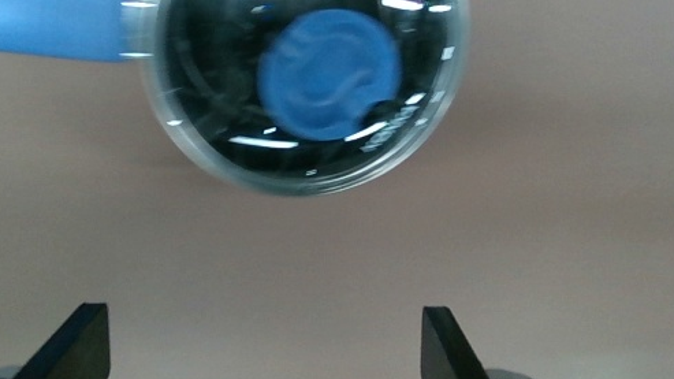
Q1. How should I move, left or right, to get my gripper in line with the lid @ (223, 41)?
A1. Pretty sure it's left.

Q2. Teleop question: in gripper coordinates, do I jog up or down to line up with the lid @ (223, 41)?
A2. Shift up.

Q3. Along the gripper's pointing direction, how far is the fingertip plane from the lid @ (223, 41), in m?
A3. About 0.120 m along the axis.

